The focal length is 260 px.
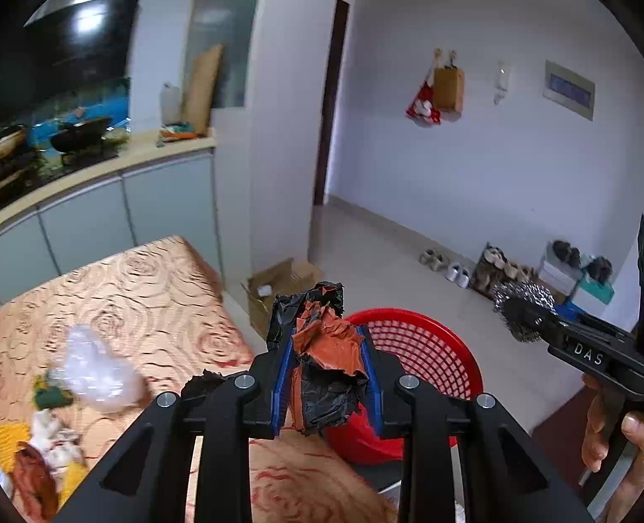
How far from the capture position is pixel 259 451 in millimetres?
171

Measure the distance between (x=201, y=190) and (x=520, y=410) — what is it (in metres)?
1.771

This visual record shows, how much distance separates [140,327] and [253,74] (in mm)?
751

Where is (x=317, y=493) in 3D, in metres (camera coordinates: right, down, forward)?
(-0.004, 0.185, 0.144)

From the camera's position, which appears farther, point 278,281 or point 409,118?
point 409,118

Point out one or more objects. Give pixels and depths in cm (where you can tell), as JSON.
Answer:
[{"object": "scrubber", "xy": [522, 305], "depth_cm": 15.0}, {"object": "clear plastic bag", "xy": [97, 374]}, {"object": "table", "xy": [147, 294], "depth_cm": 30.6}, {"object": "red mesh basket", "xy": [429, 348]}]

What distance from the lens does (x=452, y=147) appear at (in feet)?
5.024

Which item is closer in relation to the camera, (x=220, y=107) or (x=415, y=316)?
(x=415, y=316)

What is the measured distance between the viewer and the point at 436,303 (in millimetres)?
1417

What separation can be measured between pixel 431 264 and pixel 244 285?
1.307m

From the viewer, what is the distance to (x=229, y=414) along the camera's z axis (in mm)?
59

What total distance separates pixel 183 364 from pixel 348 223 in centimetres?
202.4

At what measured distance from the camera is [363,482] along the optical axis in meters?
0.154

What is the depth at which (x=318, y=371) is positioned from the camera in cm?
9.4

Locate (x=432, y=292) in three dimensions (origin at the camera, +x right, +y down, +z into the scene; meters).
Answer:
(0.693, 0.189, 1.510)

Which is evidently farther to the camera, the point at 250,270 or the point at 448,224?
the point at 448,224

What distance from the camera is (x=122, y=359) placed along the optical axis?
0.214m

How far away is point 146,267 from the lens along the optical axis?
1.159ft
